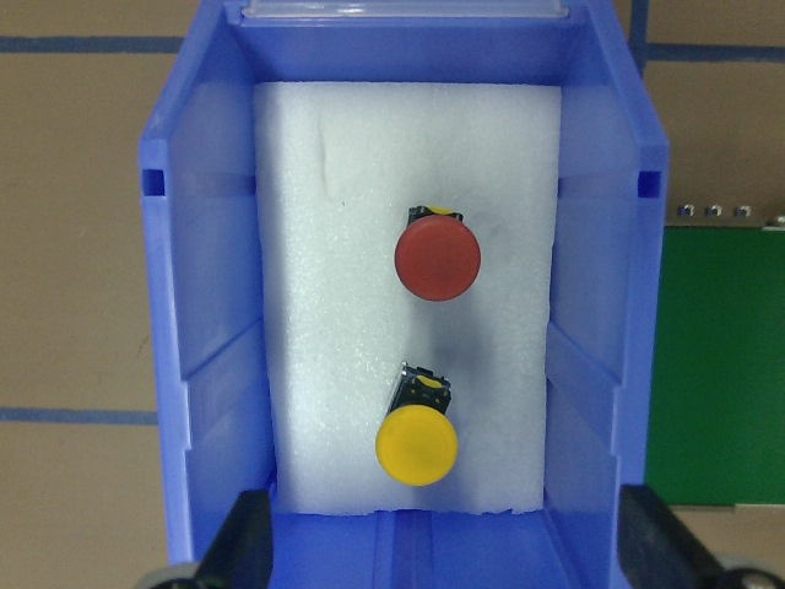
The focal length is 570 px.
How far left or right of the fingertips is the foam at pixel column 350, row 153, in centimetres? 3.8 left
How far does the arm still need to advance before the fingertips are even with the foam, in centimetres? 16.7
